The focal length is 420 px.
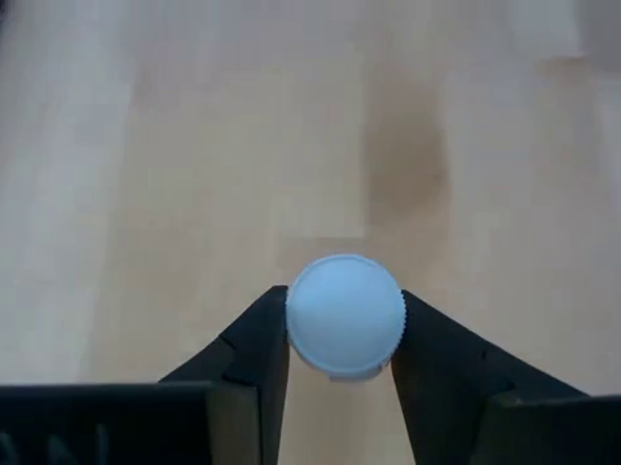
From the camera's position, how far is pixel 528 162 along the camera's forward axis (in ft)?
0.788

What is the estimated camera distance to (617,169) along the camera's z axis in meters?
0.238

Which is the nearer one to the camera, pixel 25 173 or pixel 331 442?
pixel 331 442

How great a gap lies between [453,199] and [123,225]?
0.601 feet

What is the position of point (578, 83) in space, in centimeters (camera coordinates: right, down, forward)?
(16.5, -9.2, 25.8)

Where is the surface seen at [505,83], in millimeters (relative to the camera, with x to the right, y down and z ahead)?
(120, -92, 259)

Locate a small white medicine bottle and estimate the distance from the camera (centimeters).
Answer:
[344,314], 9.4 centimeters

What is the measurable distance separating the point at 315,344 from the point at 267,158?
0.167m

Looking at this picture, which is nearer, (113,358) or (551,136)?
(113,358)

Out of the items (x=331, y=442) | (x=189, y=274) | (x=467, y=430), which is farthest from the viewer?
(x=189, y=274)

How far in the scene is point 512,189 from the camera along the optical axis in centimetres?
23.5

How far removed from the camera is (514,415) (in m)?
0.051

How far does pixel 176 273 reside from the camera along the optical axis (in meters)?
0.220

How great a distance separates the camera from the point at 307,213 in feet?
0.758

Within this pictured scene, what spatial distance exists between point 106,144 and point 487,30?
0.820 ft

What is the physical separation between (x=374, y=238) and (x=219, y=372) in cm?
17.1

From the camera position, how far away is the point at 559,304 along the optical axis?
8.38 inches

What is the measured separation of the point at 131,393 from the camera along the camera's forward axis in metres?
0.035
